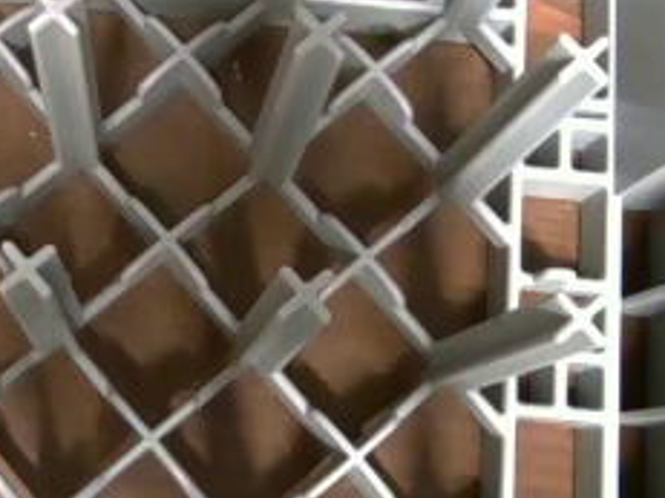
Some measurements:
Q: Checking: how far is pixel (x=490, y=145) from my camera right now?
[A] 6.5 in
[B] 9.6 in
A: [B]
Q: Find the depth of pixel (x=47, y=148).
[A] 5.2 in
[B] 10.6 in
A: [B]
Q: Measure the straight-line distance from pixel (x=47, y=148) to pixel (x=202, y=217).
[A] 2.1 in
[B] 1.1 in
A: [A]
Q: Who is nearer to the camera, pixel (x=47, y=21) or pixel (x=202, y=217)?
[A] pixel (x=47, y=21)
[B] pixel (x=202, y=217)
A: [A]
